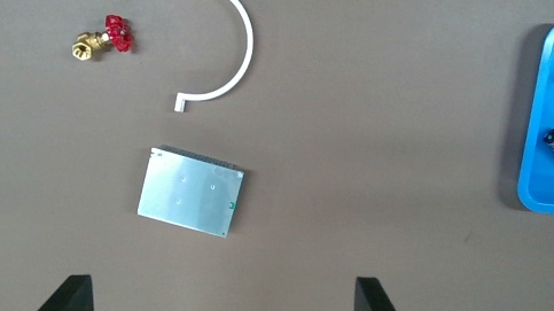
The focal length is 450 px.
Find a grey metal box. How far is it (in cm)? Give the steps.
Location: (190, 188)
Endpoints: (145, 178), (237, 203)
Size in the image = √((237 - 145)² + (203 - 178)²) = 95 px
Real size ≈ 13.1 cm
Depth = focal length × real size / size in the image = 450 × 13.1 / 95 = 62.1 cm
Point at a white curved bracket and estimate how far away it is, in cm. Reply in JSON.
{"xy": [182, 96], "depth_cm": 60.9}
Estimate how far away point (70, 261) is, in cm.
67.4
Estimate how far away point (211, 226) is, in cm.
62.0
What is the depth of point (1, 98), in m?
0.639
